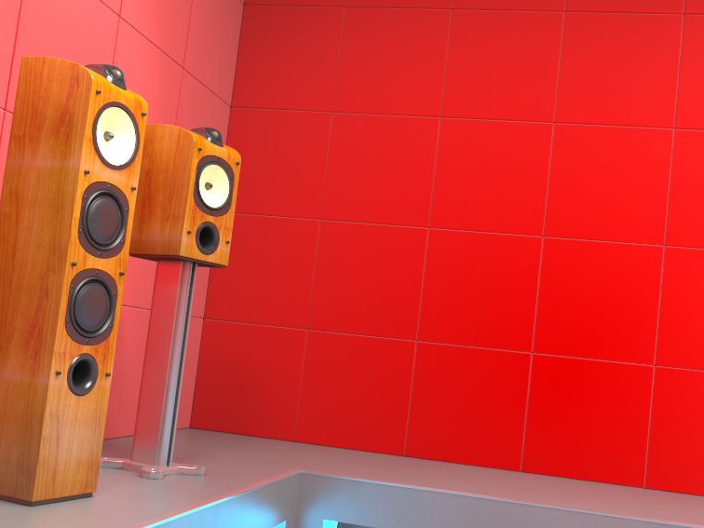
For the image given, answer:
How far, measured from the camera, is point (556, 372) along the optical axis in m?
3.41

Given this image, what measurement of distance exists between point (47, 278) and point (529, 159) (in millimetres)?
2241

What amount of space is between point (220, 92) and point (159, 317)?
158 centimetres

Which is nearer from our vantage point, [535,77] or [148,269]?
[148,269]

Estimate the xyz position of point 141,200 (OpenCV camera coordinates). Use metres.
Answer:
(-0.64, -0.19, 2.57)

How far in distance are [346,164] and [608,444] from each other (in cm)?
167

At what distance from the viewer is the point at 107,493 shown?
2.10 m

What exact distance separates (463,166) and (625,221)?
734 millimetres

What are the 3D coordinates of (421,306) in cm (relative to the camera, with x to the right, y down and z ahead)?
(30, 19, 359)

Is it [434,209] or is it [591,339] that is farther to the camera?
[434,209]

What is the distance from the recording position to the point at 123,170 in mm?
2072

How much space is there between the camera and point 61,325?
1.91 m

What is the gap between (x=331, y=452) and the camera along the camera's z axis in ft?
11.2

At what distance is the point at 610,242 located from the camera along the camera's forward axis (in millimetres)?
3426

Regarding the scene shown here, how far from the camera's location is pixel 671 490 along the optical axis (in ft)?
10.6

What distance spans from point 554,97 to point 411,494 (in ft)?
6.07

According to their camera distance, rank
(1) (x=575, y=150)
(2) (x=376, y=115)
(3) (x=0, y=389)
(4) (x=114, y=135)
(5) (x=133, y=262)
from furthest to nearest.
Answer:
(2) (x=376, y=115) > (1) (x=575, y=150) > (5) (x=133, y=262) > (4) (x=114, y=135) > (3) (x=0, y=389)

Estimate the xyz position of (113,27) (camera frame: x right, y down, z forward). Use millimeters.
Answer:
(-827, -820, 2951)

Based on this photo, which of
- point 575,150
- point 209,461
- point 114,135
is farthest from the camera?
point 575,150

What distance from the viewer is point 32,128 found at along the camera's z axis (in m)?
2.02

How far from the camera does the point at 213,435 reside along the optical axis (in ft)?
11.8

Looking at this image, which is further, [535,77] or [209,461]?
[535,77]

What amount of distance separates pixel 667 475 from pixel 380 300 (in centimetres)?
140
